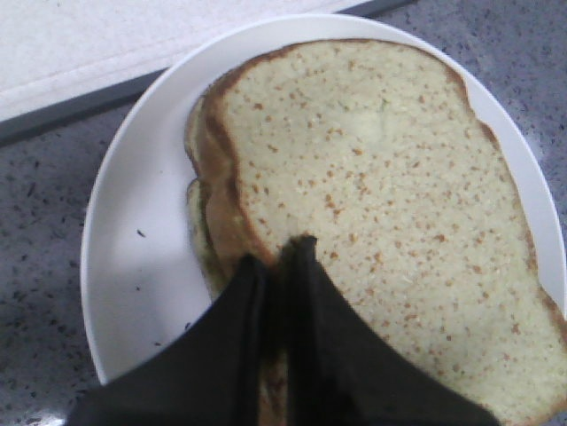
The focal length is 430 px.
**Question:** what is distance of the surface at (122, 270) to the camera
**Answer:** The camera sees the surface at (122, 270) at a depth of 0.140 m.

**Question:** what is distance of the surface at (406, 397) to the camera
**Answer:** The camera sees the surface at (406, 397) at a depth of 0.061 m.

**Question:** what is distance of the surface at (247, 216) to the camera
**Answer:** The camera sees the surface at (247, 216) at a depth of 0.123 m.

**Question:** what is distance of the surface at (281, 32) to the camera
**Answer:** The camera sees the surface at (281, 32) at a depth of 0.158 m.

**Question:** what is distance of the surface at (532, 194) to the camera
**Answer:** The camera sees the surface at (532, 194) at a depth of 0.185 m.

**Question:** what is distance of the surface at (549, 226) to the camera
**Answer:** The camera sees the surface at (549, 226) at a depth of 0.182 m.

